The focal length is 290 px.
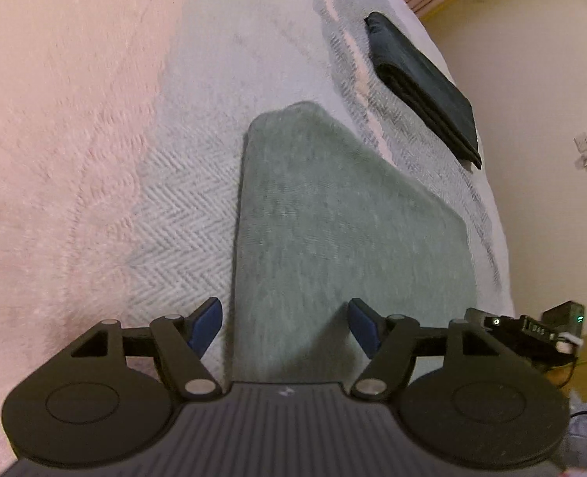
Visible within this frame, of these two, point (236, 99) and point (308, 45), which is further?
point (308, 45)

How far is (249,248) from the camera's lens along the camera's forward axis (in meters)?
0.166

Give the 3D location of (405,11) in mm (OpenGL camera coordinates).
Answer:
(373, 756, -685)

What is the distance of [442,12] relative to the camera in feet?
4.537

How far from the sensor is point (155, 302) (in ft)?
0.442

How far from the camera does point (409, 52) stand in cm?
42.8

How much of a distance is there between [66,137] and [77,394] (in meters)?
0.148

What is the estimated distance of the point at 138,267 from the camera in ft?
0.443

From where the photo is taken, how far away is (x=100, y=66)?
0.144 metres

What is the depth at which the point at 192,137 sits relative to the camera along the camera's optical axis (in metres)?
0.172

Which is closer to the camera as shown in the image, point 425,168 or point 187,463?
point 187,463

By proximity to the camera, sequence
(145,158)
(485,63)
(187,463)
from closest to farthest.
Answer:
1. (187,463)
2. (145,158)
3. (485,63)

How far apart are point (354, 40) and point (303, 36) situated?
0.127 m

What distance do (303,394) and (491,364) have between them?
0.175 feet

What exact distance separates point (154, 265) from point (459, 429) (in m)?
0.148

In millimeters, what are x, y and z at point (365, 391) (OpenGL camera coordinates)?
(18, -37, -62)

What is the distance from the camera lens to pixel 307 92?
25.4 centimetres
